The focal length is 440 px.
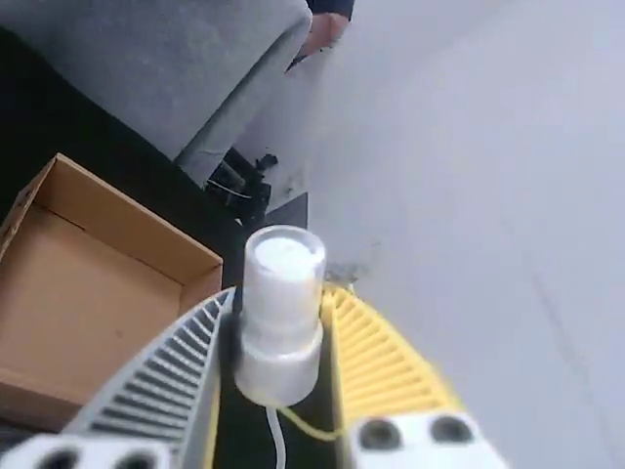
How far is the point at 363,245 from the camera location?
1204 mm

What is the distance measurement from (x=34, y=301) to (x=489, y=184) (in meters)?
0.962

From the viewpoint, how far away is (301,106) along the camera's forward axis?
1.930 metres

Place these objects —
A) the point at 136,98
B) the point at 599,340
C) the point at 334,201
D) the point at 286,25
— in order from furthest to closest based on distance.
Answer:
the point at 334,201
the point at 599,340
the point at 286,25
the point at 136,98

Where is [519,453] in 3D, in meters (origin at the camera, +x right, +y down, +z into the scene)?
(0.335, 0.346, 0.684)

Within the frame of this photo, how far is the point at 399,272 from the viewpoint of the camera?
1.064m

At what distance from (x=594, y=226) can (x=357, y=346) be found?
2.826 ft

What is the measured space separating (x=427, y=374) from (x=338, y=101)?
1.745 meters

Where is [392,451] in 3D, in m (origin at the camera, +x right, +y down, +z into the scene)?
(0.015, 0.037, 0.075)

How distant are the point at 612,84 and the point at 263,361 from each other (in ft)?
3.615

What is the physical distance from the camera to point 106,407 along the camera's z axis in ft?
0.270

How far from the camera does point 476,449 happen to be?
0.243 ft

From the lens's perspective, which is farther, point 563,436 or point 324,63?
point 324,63

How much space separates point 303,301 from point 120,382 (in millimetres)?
45

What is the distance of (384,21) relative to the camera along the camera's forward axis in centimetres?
180.2

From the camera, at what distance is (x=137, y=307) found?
1.209 feet

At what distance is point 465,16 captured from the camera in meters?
1.450

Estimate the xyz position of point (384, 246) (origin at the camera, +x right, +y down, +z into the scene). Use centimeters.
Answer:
(21.6, 4.6, 114.8)

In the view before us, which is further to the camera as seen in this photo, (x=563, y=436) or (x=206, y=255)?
(x=563, y=436)

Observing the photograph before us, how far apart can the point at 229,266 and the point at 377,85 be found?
4.302 ft

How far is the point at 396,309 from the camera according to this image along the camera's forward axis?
1.011 meters

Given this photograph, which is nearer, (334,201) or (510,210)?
(510,210)

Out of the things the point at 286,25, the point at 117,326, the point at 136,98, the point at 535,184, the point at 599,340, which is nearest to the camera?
the point at 117,326
